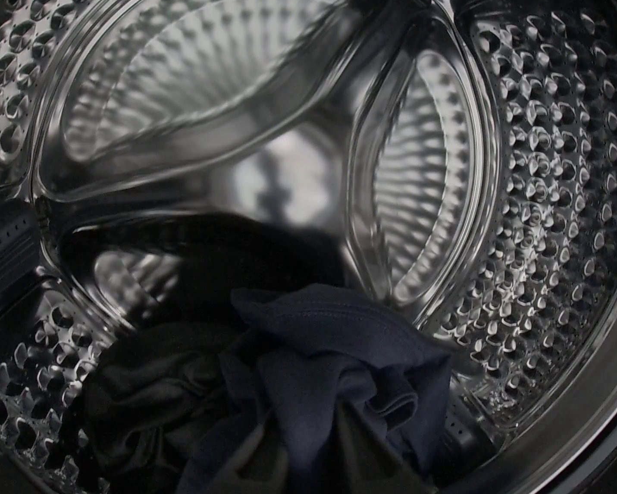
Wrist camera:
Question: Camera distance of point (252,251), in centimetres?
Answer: 18.1 cm.

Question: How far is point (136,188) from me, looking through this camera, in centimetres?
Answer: Depth: 14.7 cm.

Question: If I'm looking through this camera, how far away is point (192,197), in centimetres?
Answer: About 15.3 cm.

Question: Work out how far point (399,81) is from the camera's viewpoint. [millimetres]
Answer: 152 mm.

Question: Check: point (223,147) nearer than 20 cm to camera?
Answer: yes

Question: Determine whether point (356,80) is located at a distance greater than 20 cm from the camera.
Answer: no

